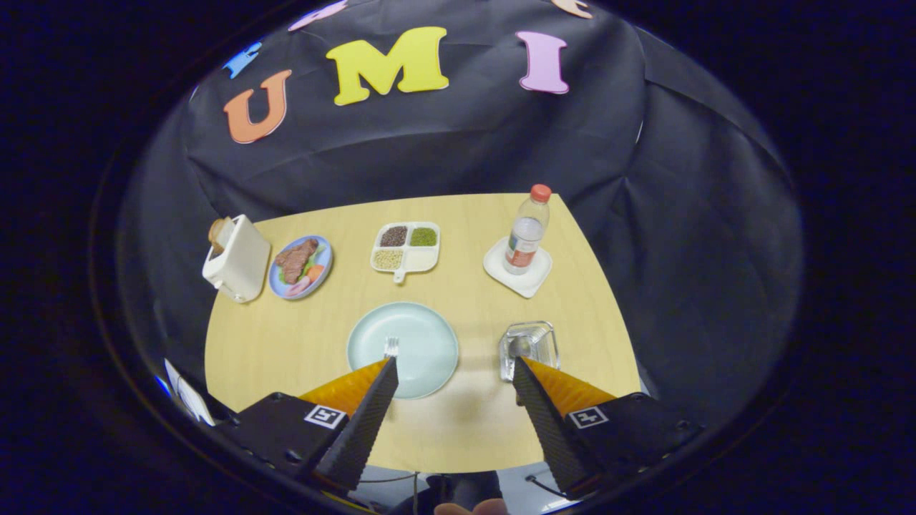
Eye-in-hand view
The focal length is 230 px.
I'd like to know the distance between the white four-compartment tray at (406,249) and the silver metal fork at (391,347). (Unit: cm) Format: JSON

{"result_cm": 24.6}

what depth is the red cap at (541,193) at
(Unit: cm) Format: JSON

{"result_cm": 31.7}

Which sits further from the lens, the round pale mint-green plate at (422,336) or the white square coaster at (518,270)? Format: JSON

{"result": "white square coaster"}

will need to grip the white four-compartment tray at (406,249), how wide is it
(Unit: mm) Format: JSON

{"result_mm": 155}

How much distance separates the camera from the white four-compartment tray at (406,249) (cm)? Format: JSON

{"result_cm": 50.0}

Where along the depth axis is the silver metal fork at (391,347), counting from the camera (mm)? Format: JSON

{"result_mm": 361}

